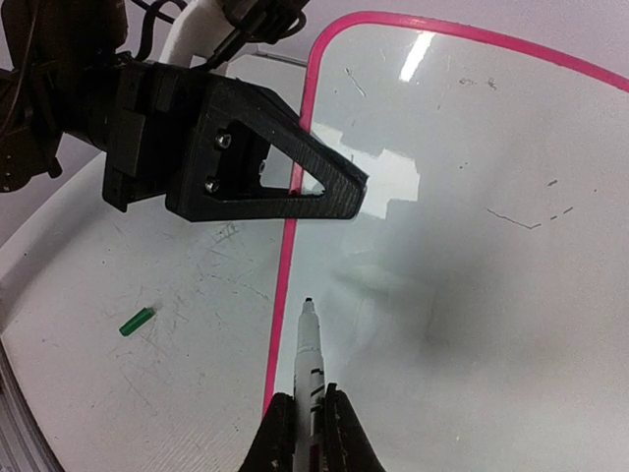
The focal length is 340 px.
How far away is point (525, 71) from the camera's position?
10.3cm

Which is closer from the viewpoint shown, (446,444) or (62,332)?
(446,444)

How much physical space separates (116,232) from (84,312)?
0.395 feet

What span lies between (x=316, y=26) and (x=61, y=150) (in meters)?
0.54

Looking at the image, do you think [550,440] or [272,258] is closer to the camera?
[550,440]

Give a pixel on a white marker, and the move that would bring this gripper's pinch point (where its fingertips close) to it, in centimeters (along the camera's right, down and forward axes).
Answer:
(312, 350), offset (-0.1, -1.4, 1.4)

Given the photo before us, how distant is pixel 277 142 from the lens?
136 mm

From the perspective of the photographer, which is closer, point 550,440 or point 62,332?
point 550,440

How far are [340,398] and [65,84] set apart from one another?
0.666 ft

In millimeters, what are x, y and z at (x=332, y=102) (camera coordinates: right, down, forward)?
(11, -56, 135)

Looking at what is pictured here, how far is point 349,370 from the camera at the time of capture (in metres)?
0.17

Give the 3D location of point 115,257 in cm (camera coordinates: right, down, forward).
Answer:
(-24.8, 2.6, 39.1)

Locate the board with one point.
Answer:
(472, 275)

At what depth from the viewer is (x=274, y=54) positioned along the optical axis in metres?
0.71

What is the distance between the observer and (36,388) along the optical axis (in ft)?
0.95

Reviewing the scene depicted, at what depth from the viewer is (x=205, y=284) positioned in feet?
1.17

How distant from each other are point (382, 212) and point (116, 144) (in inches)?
4.61

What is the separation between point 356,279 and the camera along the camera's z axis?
15.3 centimetres

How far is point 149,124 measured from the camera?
0.398 ft
